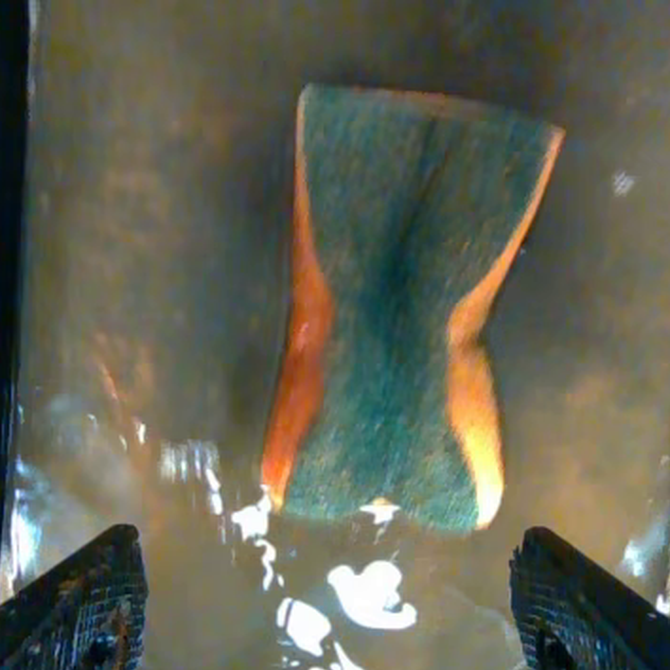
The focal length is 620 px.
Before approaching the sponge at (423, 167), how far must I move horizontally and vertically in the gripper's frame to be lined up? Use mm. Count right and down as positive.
[18, -52]

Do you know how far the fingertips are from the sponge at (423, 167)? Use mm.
70

